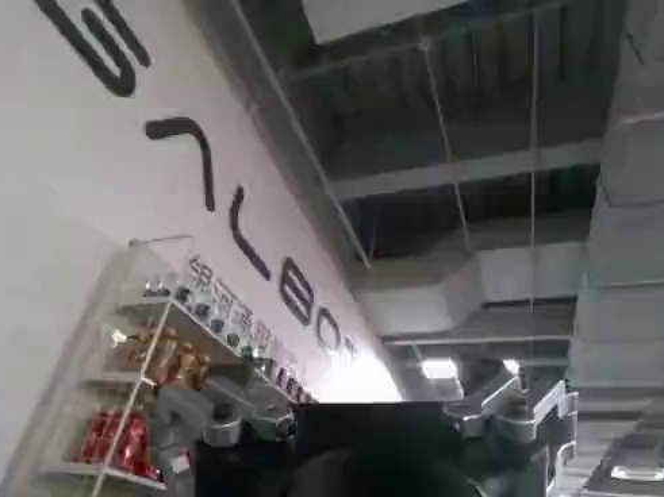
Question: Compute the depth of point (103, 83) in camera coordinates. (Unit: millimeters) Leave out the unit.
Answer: 174

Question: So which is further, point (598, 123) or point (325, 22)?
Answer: point (598, 123)

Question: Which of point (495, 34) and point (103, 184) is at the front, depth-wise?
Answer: point (103, 184)

